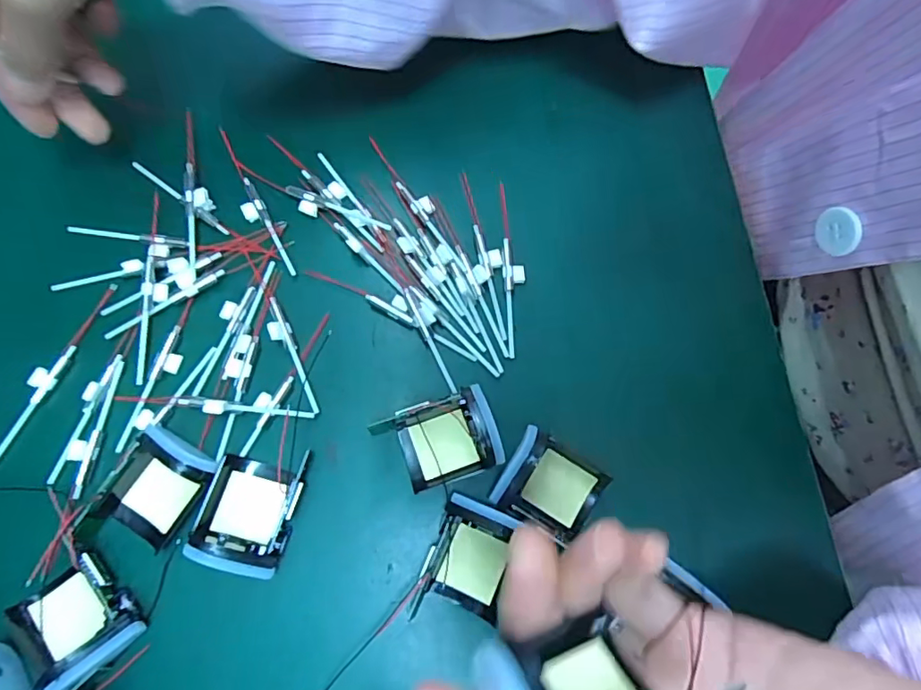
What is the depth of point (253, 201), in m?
0.267
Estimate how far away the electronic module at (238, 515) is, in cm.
22.6
